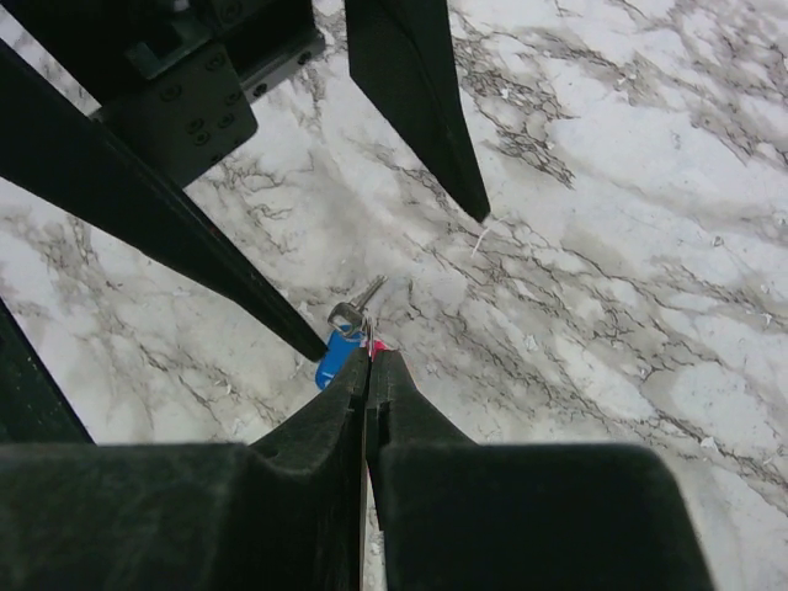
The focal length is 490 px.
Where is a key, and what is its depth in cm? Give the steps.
Position in the image: (346, 317)
Opposite edges: (337, 329), (386, 280)
Span in pixels = sqrt((386 - 337)^2 + (329 - 280)^2) = 69 px
True span: about 4.9 cm
Depth = focal length * true span / span in pixels = 490 * 4.9 / 69 = 34.8 cm
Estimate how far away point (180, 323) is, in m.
0.357
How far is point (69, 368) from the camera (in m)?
0.359
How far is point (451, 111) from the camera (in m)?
0.143
